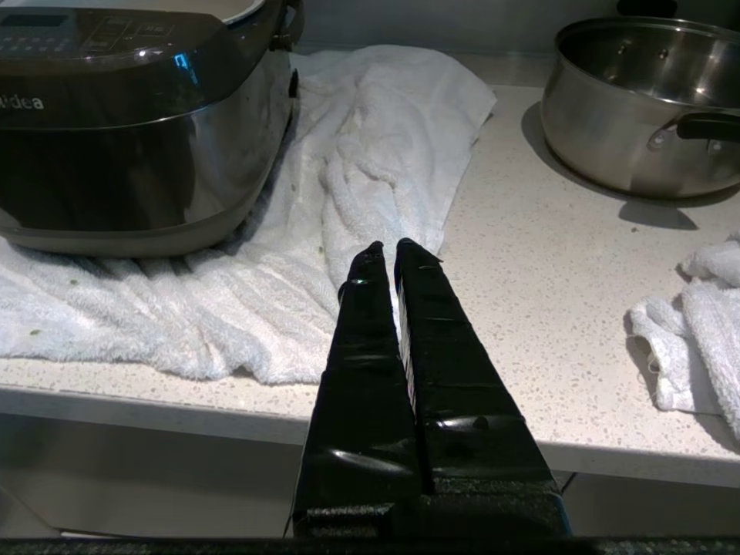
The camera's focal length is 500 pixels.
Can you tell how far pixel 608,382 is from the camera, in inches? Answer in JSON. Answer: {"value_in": 14.7}
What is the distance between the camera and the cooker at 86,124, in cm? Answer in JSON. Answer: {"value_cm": 30.4}
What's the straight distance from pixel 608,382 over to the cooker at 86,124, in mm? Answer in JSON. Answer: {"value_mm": 403}
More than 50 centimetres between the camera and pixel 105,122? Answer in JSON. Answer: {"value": false}
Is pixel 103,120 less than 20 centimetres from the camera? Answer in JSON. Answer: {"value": false}
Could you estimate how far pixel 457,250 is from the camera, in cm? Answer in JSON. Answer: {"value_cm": 46.8}
